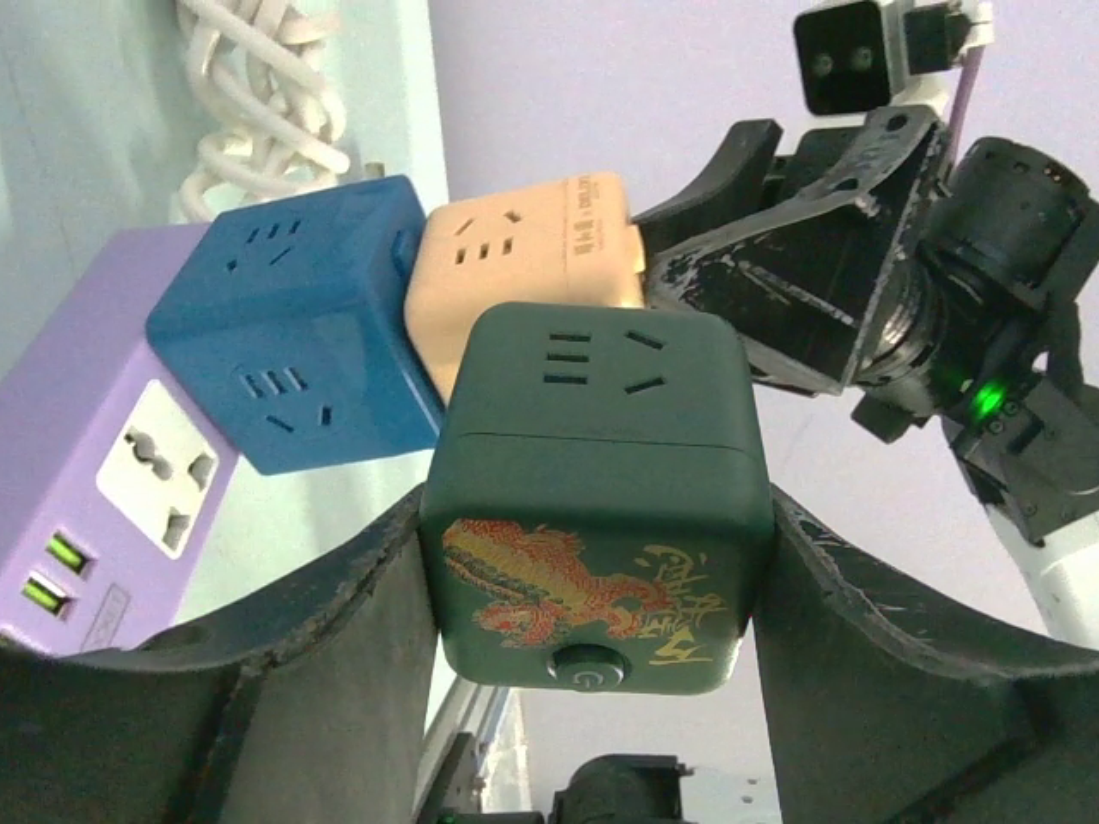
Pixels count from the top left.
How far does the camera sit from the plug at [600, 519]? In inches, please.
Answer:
Around 4.3 in.
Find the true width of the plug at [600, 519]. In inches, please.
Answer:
Around 2.1 in.
